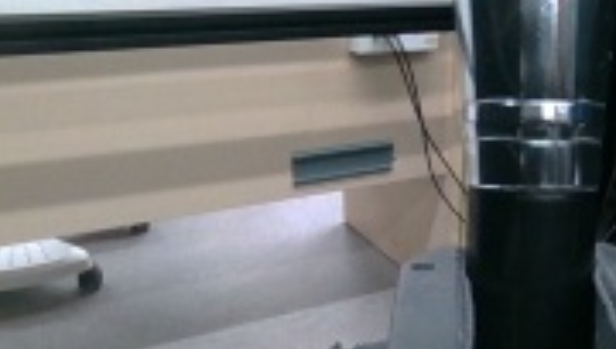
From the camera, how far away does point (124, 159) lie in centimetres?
135.1

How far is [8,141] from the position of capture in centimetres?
128.0

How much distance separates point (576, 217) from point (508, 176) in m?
0.01

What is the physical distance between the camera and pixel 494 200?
0.304ft

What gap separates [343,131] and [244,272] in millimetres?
604

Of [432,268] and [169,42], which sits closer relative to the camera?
[432,268]

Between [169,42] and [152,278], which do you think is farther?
[152,278]

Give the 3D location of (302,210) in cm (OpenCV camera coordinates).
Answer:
(-0.8, 11.1, 227.6)

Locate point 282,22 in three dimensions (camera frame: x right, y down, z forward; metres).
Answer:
(-0.028, -0.198, 1.037)

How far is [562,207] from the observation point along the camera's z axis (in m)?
0.09

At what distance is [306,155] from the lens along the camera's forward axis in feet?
4.77

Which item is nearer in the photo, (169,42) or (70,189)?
(169,42)

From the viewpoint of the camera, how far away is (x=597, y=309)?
9.2cm

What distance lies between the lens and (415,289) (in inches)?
3.80

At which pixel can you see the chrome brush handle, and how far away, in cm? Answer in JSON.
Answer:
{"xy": [542, 8], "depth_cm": 8.8}

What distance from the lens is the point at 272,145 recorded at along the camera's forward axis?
1.43 meters

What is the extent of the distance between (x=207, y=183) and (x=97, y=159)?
18.7cm

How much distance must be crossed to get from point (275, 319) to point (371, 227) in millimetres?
463
